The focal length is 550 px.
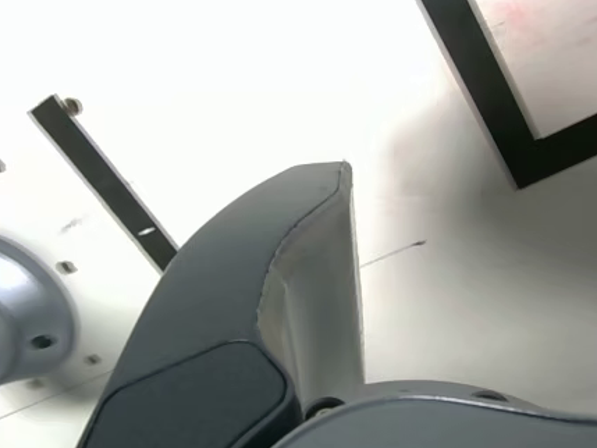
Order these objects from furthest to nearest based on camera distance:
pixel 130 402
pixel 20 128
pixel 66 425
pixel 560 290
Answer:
pixel 66 425
pixel 20 128
pixel 560 290
pixel 130 402

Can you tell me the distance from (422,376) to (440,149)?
0.135 metres

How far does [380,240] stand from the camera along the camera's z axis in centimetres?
26.6

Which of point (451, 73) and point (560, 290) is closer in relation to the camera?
point (451, 73)

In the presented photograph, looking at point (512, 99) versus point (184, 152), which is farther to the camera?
point (184, 152)

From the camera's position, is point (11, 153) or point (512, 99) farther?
point (11, 153)

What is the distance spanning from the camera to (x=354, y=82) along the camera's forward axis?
9.18 inches

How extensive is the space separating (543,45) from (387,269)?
12.6cm

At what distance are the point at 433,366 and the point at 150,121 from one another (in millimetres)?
196

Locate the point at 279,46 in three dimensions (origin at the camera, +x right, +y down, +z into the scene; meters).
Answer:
(-0.008, -0.076, 0.234)

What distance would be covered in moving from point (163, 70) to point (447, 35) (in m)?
0.127

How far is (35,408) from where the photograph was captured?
398mm

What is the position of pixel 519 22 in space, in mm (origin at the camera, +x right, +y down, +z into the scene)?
(87, -79, 206)

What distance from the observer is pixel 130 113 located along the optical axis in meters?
0.267

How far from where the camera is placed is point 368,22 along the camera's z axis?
0.220 meters

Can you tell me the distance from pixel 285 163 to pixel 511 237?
11.2 cm

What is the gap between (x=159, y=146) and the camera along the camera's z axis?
27.2 centimetres

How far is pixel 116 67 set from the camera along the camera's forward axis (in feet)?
0.846

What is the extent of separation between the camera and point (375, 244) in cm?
26.9

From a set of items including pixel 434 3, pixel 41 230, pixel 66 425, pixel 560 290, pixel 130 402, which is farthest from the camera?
pixel 66 425

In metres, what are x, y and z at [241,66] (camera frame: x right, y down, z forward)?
(-0.025, -0.070, 0.242)

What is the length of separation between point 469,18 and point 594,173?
3.41 inches

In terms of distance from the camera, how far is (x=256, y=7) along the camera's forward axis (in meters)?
0.229
